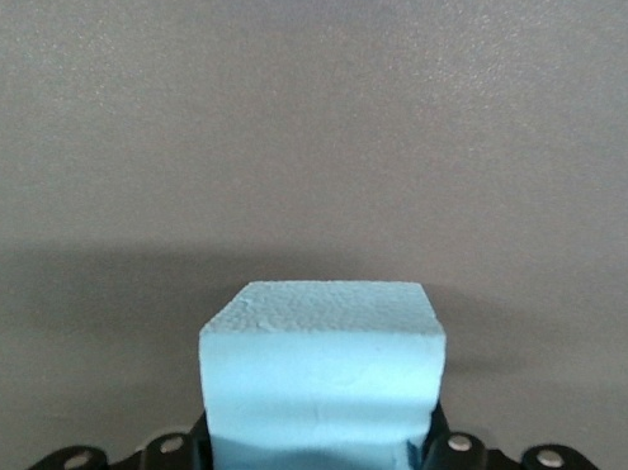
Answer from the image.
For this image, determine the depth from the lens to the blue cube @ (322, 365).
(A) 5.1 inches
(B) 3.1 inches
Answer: A
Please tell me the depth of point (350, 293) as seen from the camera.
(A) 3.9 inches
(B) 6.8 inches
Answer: B
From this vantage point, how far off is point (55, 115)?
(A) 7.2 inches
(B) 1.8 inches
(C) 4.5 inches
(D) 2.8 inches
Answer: A
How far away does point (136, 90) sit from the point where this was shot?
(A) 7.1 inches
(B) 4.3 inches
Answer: A
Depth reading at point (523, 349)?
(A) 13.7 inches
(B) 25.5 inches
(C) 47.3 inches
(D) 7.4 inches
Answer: D
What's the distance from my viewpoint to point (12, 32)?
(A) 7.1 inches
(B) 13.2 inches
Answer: A
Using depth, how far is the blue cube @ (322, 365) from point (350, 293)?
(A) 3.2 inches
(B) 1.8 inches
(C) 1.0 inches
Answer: B
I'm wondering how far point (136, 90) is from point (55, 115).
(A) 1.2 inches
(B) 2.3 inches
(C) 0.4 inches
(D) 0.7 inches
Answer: A
